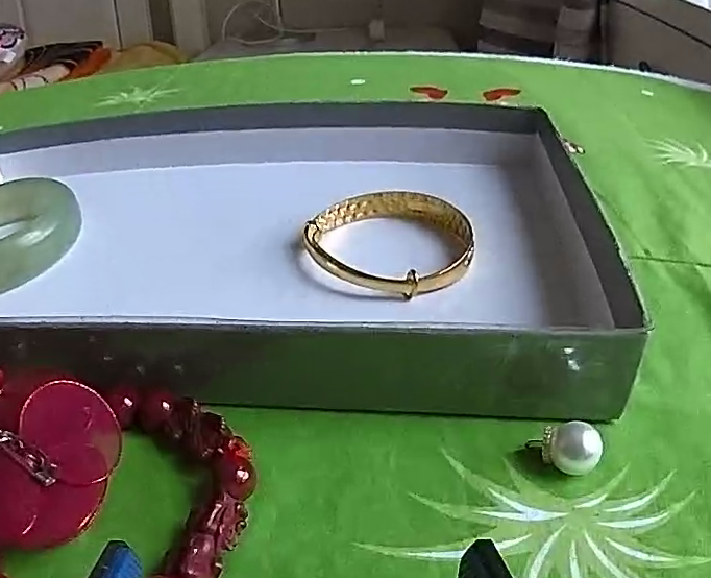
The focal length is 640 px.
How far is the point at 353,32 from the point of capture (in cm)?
129.2

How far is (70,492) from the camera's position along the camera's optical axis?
0.439 ft

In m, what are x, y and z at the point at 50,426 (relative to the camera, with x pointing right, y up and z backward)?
(-0.074, -0.032, -0.142)

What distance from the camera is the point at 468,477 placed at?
15.7cm

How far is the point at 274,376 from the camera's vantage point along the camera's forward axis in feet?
0.556

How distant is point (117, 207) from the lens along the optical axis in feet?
0.932

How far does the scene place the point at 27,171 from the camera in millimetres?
321

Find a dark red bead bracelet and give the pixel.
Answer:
(200,521)

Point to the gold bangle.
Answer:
(389, 243)

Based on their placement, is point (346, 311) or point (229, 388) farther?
point (346, 311)

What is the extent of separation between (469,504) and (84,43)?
4.719ft

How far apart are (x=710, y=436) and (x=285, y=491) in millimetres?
124

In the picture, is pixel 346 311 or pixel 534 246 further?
pixel 534 246

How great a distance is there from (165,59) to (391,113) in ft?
3.571

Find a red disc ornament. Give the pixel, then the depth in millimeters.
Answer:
(34, 476), 130 millimeters

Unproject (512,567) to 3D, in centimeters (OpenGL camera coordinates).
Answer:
(3.7, -6.2, -13.5)

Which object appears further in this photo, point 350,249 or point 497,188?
point 497,188

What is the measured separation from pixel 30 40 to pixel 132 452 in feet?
5.034

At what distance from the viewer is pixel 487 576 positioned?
0.097 m

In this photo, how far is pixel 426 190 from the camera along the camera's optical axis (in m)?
0.284
